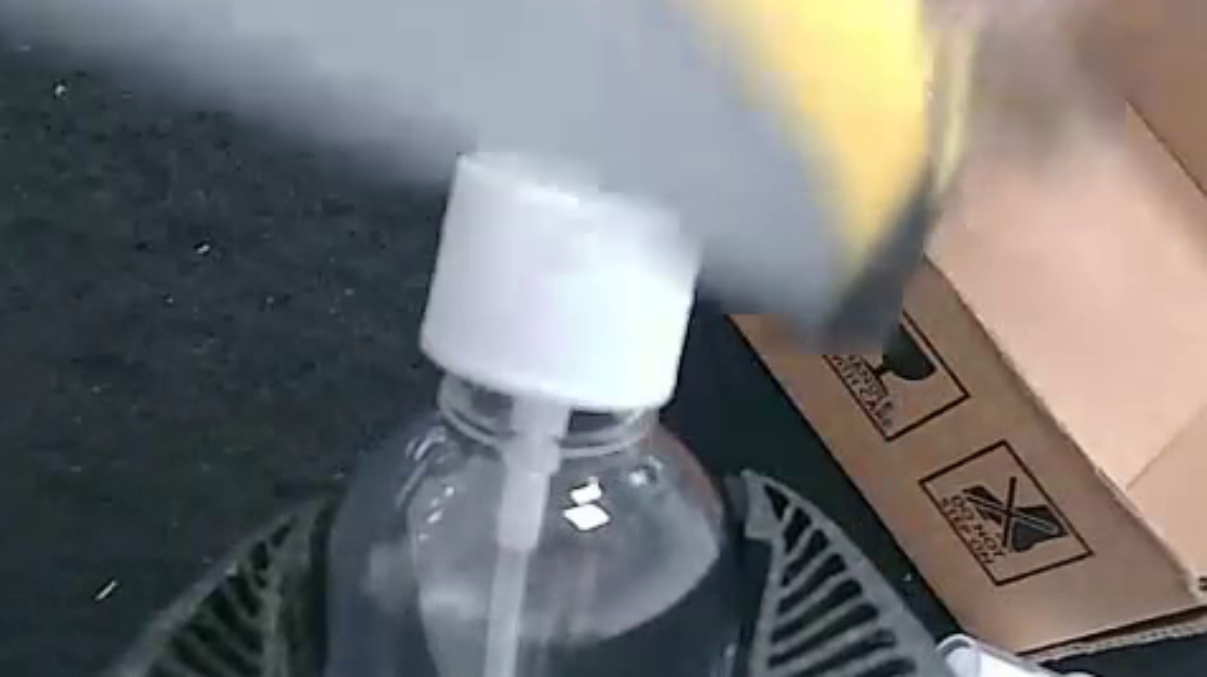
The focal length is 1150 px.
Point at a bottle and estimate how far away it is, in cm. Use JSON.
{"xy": [533, 630], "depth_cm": 11.1}
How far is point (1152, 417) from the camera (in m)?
0.259
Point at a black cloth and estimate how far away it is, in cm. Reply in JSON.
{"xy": [69, 320], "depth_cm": 18.4}
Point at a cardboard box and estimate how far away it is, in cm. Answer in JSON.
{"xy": [1111, 414], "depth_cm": 25.5}
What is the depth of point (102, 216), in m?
0.193
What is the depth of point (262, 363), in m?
0.193
